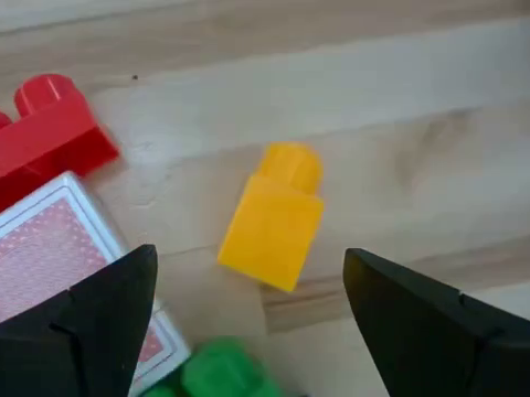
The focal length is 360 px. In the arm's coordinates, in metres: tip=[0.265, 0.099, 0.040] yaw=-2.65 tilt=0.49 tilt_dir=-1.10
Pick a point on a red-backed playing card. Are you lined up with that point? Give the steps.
Red-backed playing card: at (31, 265)
Where the gripper would land: (245, 257)
Error right in the image: about -0.085 m
Error up in the image: about -0.003 m
Image right, in the arm's axes = (cos(yaw), sin(yaw)) = (cos(-2.65), sin(-2.65)) = (-0.882, -0.472)
Image up, in the arm's axes = (-sin(yaw), cos(yaw)) = (0.472, -0.882)
Move = error right * image right + error up * image up = -0.085 * (-0.882, -0.472) + (-0.003) * (0.472, -0.882) = (0.074, 0.043) m
New position = tip + move = (0.265, 0.099) + (0.074, 0.043) = (0.339, 0.142) m
Length of the move = sqrt(0.074^2 + 0.043^2) = 0.086 m
Lined up (within 0.02 m)? 0.086 >= 0.02, so no
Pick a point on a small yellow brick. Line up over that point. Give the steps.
Small yellow brick: at (273, 227)
Where the gripper would land: (245, 257)
Error right in the image: about 0.010 m
Error up in the image: about 0.012 m
Image right, in the arm's axes = (cos(yaw), sin(yaw)) = (cos(-2.65), sin(-2.65)) = (-0.882, -0.472)
Image up, in the arm's axes = (-sin(yaw), cos(yaw)) = (0.472, -0.882)
Move = error right * image right + error up * image up = 0.010 * (-0.882, -0.472) + 0.012 * (0.472, -0.882) = (-0.003, -0.015) m
New position = tip + move = (0.265, 0.099) + (-0.003, -0.015) = (0.262, 0.084) m
Length of the move = sqrt((-0.003)^2 + (-0.015)^2) = 0.015 m
Lined up already (within 0.02 m)? 0.015 < 0.02, so yes
